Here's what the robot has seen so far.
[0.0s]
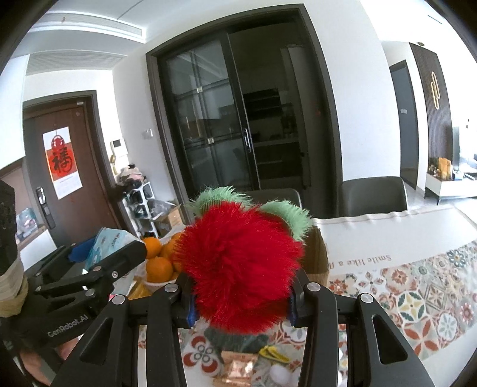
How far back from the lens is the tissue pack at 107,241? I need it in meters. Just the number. 0.13
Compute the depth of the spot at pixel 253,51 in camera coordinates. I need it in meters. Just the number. 1.26
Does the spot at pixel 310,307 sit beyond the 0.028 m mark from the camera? Yep.
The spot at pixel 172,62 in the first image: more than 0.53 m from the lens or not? Yep.
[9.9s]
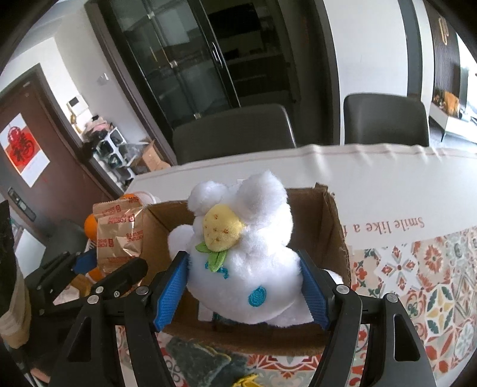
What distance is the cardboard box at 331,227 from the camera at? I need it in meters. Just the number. 0.16
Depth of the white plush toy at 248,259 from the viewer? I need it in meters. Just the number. 0.09
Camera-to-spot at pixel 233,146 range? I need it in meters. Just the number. 0.51
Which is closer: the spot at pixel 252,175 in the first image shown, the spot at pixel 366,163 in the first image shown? spot at pixel 366,163 in the first image shown
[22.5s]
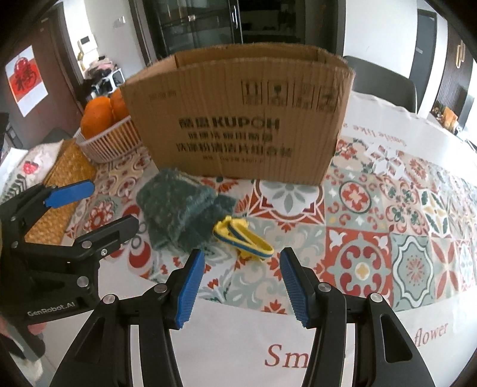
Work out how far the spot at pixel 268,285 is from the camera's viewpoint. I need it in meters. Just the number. 0.16
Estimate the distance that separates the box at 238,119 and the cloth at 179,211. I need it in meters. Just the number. 0.11
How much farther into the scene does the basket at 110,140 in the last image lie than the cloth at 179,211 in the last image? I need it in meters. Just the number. 0.08
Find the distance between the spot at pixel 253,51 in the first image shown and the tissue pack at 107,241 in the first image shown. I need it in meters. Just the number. 1.86
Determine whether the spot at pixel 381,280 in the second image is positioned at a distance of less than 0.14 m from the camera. Nope.
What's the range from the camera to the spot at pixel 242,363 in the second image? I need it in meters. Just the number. 0.19
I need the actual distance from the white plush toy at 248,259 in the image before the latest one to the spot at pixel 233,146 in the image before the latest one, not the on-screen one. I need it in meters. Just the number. 0.46
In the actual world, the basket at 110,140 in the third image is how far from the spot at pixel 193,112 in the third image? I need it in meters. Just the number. 0.22
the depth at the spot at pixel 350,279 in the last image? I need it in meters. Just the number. 0.16
